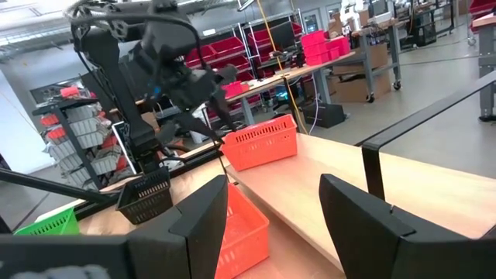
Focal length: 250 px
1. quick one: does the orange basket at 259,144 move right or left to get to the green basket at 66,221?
left
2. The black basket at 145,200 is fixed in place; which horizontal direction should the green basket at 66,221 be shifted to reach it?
right
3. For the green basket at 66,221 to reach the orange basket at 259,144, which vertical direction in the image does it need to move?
up
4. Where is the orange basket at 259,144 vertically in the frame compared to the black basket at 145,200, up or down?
up
